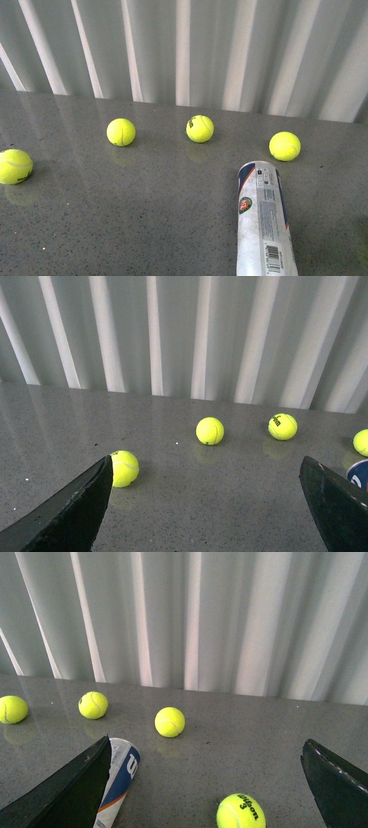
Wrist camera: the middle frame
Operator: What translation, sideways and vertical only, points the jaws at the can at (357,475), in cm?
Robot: 28.6 right; 20.7 down
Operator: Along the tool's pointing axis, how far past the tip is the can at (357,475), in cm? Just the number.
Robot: 20.6
